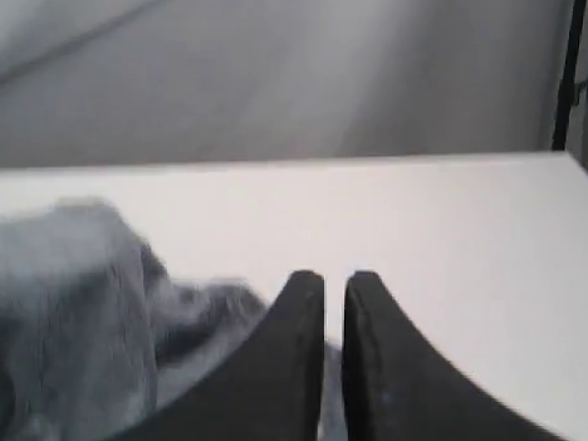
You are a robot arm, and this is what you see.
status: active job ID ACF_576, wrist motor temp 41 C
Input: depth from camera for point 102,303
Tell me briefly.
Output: Somewhere near 15.0 inches.
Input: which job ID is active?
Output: The active job ID is ACF_576.
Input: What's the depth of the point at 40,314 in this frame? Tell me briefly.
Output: Looks like 14.7 inches.
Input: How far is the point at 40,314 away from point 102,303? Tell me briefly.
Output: About 1.3 inches, straight-line.
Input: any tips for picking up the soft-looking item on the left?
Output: Pinch a raised fold gently
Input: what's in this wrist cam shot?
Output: A blurry view of a crumpled grey cloth-like item on a white surface, with dark gripper fingers at the bottom and a grey wall or panel behind.
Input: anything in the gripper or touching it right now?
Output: Nothing clearly held; it may be touching the grey material
